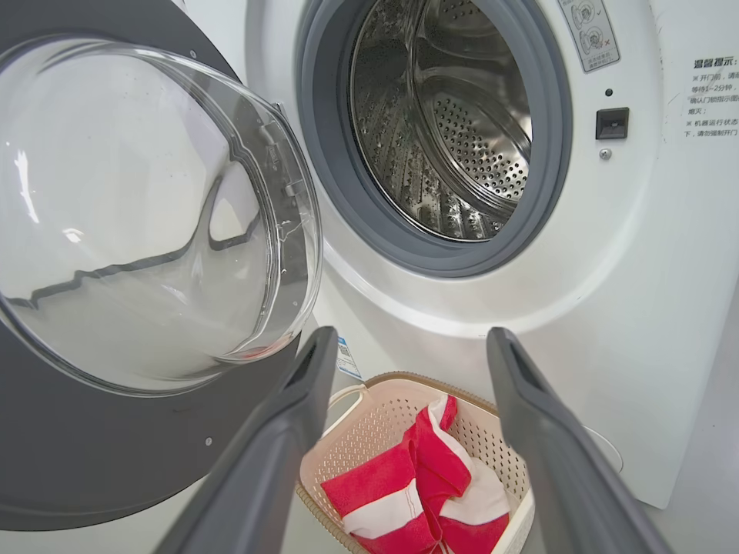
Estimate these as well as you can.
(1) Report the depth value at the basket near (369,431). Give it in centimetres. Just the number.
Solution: 59.9
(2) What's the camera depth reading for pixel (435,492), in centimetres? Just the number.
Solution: 44.1
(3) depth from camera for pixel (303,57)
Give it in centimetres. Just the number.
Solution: 47.1
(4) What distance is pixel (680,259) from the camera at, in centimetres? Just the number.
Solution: 27.9
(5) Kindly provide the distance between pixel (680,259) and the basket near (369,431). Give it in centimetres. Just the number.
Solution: 48.4
